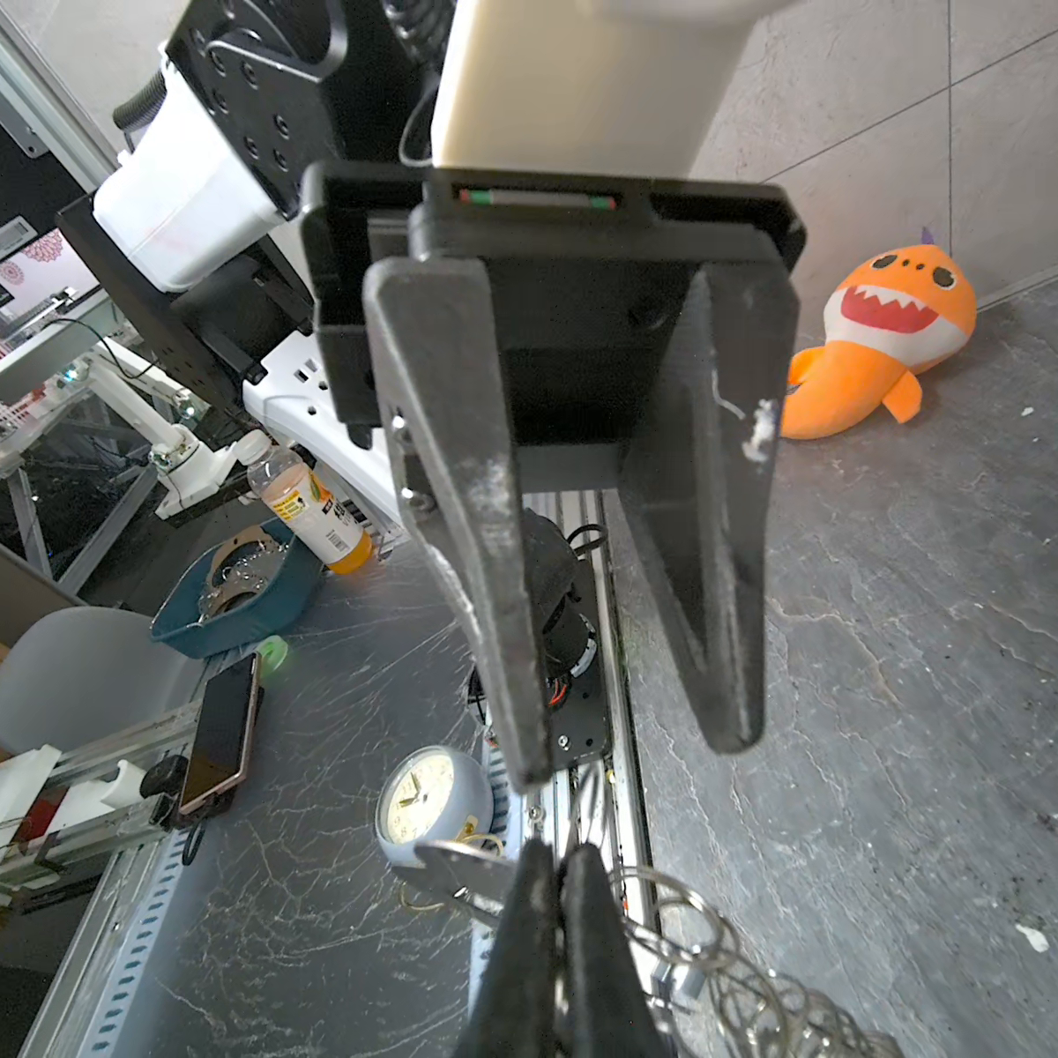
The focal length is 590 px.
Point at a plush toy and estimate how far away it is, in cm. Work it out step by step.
Location: (899, 314)
Edge pixels: (823, 313), (916, 377)
Span in pixels = sqrt((916 - 823)**2 + (377 - 313)**2) = 113 px
Actual span ~ 10.3 cm
Distance = focal length * actual span / span in pixels = 590 * 10.3 / 113 = 53.8 cm
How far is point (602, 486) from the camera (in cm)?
15.7
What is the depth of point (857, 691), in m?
0.410
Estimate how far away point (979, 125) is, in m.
0.573
